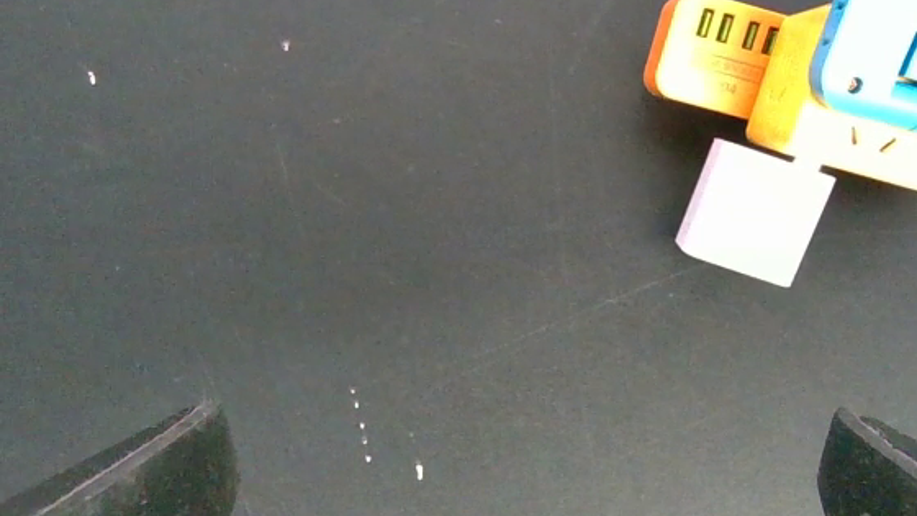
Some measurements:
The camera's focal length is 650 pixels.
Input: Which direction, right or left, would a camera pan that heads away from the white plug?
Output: left
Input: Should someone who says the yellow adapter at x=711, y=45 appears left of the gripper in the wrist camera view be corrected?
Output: yes
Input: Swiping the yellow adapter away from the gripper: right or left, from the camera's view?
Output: right
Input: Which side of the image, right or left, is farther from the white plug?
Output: left
